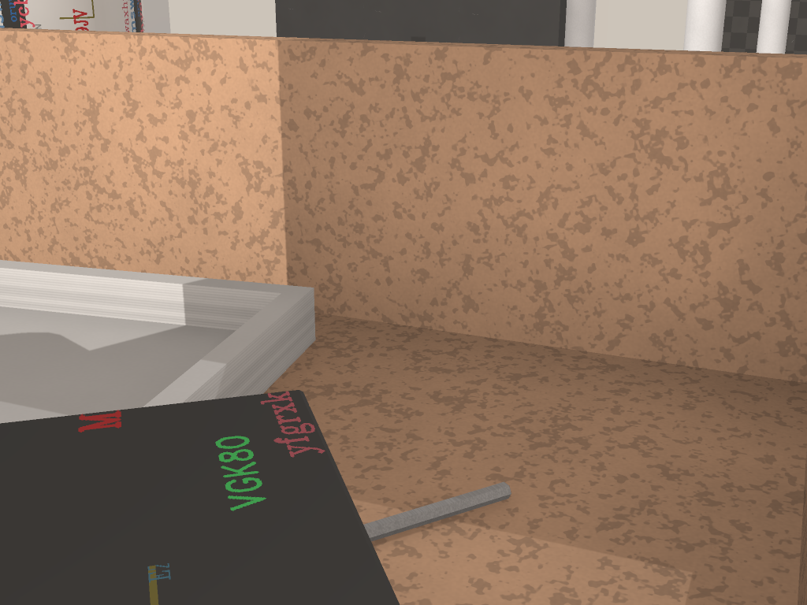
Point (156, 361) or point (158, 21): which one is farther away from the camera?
point (158, 21)

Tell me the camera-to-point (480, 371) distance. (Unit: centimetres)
around 23.4 cm

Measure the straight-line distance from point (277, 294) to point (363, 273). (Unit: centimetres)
around 2.8 cm

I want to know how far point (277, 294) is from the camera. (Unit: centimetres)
around 24.4 cm

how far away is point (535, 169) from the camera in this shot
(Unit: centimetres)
around 23.6 cm

